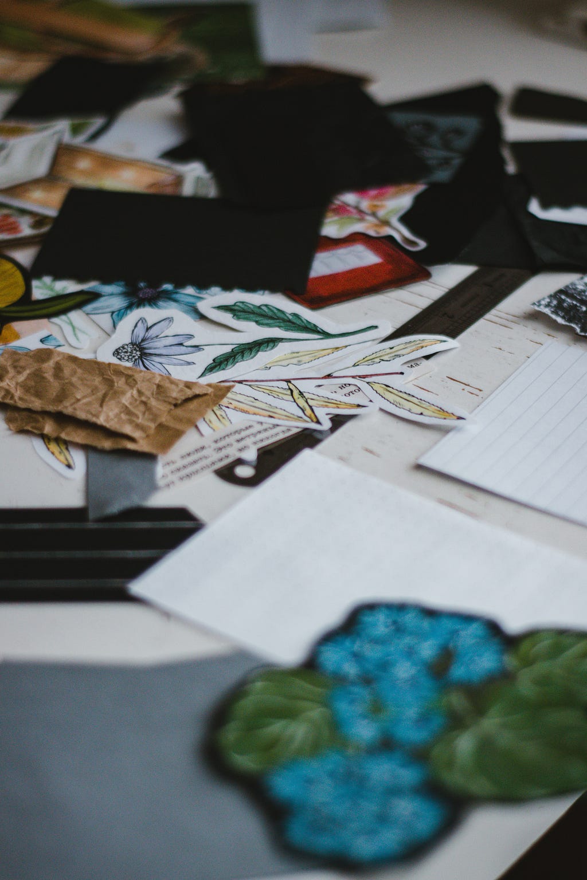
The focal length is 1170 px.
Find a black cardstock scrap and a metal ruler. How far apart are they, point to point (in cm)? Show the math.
Black cardstock scrap: pixel (179, 242), depth: about 47.1 cm
Metal ruler: pixel (424, 321), depth: about 42.9 cm
Offset across the image: about 10.1 cm
Depth offset = 47.1 - 42.9 = 4.2 cm
Distance = sqrt(offset across the image^2 + depth offset^2) = sqrt(10.1^2 + 4.2^2) = 10.9 cm
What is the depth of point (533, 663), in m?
0.313
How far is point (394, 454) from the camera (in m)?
0.372
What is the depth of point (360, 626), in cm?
32.2
